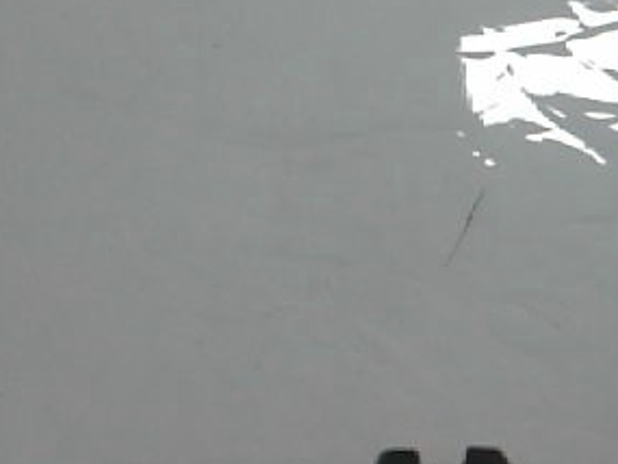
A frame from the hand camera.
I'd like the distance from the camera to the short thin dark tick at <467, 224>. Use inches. 8.1 inches
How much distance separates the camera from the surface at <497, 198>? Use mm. 207 millimetres
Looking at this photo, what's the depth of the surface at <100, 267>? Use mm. 214 millimetres
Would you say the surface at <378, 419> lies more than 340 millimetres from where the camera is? No
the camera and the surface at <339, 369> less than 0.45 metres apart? Yes
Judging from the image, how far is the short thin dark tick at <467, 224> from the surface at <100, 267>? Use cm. 7.2 centimetres
